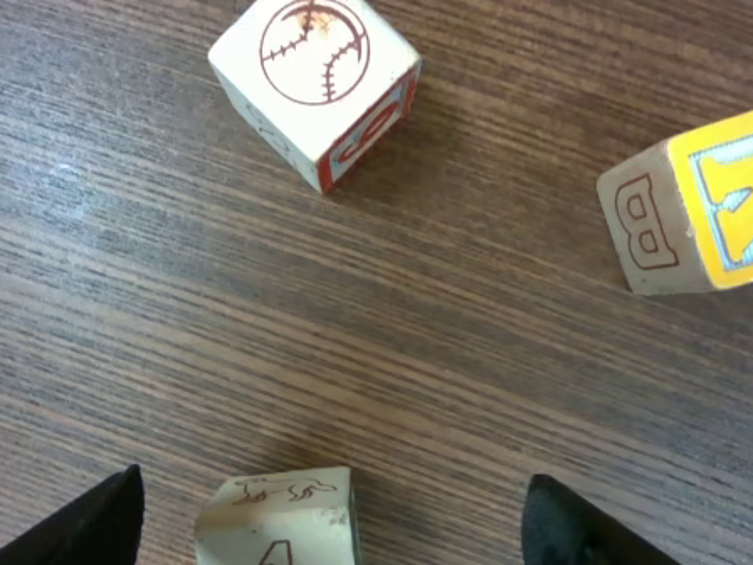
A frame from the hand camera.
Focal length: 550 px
If this image were shown on a transparent display and viewed from its front, is the cream cube at (x=276, y=523) to the left or right of the yellow cube at (x=731, y=204)? -> left
Sorting by position in the frame with the lowest in the image listed first, which of the yellow cube at (x=731, y=204) or the cream cube at (x=276, y=523) comes first? -> the cream cube
Which sideways nudge to the yellow cube at (x=731, y=204) is the risky one with the cream cube at (x=276, y=523) nearby, right or left from the camera's view? -> left
